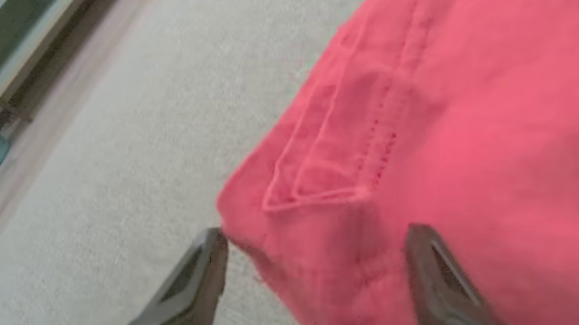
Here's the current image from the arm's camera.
Prompt: need distance pixel (514,110) to pixel (217,36)
I need it in cm.
Response: 25.9

Prompt: depth from camera for pixel (317,146)
I need it in cm.
Response: 10.8

Prompt: Tell me how far into the scene pixel (47,124) sits, measured from the camera. I need it in cm.
Response: 174.7

Prompt: Is pixel (11,298) farther from the camera than pixel (514,110), or is it the other way around?
Response: pixel (11,298)

